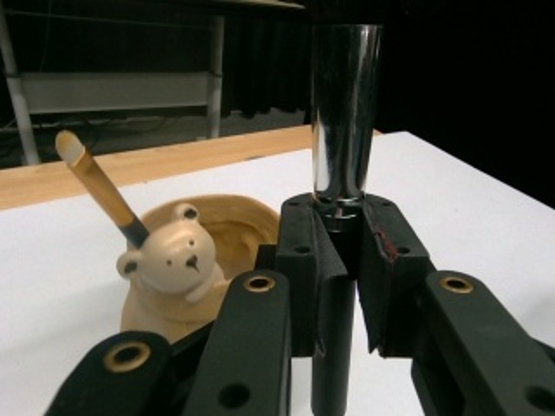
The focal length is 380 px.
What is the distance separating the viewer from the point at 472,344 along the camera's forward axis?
0.053m

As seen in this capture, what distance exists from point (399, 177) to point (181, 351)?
404 mm

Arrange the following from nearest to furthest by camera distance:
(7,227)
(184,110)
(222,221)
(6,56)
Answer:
1. (222,221)
2. (7,227)
3. (6,56)
4. (184,110)

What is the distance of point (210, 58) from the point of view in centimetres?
165.3

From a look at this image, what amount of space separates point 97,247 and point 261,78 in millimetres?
2172

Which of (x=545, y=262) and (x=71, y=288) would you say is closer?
(x=71, y=288)

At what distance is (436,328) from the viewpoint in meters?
0.062

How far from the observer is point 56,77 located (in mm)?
1402

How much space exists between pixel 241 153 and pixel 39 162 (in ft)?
4.366

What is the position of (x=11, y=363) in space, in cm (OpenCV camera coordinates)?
(-13.4, 7.8, 19.6)

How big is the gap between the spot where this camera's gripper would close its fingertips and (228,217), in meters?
0.110

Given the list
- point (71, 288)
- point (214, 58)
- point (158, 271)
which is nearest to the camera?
point (158, 271)

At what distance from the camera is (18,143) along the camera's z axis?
1.718 metres

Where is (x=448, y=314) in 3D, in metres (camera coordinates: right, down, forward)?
(0.028, 0.017, 0.060)

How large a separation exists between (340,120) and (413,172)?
38.9 centimetres

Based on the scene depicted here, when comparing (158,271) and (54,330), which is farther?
(54,330)

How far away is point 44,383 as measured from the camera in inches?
7.46

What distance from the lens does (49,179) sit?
1.196ft

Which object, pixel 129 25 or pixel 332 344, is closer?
pixel 332 344

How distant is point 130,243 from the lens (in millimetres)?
141

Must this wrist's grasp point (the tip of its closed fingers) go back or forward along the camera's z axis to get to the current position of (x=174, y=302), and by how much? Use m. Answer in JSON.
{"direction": "forward", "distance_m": 0.040}

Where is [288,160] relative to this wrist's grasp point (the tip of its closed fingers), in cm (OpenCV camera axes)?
(-0.3, -6.1, 31.1)

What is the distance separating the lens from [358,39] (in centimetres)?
8.1

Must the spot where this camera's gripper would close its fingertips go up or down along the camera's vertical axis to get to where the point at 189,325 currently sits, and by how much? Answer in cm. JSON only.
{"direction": "down", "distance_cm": 4.1}

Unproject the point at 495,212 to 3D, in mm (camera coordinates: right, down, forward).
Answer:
(239, 5, 399)

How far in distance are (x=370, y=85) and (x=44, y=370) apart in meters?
0.208

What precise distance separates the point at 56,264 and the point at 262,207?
0.149 metres
